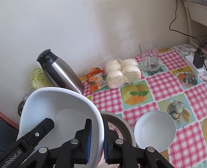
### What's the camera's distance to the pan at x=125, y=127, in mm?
Looks like 246 mm.

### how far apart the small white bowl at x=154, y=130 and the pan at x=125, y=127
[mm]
Best guess: 85 mm.

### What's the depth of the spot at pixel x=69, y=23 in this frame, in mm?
Close to 436 mm.

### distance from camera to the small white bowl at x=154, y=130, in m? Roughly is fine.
Approximately 0.24 m.

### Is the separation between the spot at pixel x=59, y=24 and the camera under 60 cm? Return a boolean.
True

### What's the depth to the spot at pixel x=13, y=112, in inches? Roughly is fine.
Looks like 36 in.

